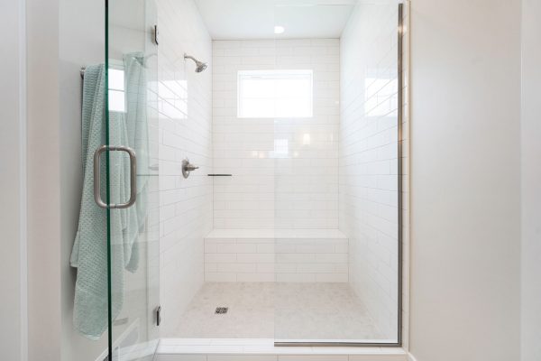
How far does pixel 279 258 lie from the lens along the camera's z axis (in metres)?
1.77

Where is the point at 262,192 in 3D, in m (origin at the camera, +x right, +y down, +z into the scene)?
(-0.08, 0.13, 2.93)

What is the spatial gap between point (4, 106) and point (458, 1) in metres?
1.68

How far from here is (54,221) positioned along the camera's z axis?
3.36 feet

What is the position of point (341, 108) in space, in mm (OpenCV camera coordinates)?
(451, -457, 1772)

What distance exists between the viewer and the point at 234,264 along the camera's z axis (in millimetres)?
2457

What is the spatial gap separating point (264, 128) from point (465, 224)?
87.9 inches

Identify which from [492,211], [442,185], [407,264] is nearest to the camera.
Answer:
[492,211]

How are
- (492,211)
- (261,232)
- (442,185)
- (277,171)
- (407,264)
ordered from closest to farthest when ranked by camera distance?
(492,211), (442,185), (407,264), (277,171), (261,232)

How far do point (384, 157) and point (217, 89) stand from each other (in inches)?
80.1

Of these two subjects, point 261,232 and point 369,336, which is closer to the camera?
point 369,336

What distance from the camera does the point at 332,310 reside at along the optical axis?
1.67 m

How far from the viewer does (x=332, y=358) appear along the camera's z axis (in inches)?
56.3

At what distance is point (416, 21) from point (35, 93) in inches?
65.7

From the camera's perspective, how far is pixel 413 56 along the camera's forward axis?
138 centimetres

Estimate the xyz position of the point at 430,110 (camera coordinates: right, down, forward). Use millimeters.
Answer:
(711, -310, 1235)

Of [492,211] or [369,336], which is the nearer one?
[492,211]

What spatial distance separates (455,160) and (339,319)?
3.56 ft

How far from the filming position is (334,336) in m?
1.53

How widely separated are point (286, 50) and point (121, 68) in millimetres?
1197

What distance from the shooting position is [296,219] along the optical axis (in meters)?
1.74

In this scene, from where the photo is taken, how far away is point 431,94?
48.3 inches

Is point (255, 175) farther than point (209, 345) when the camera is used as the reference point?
Yes
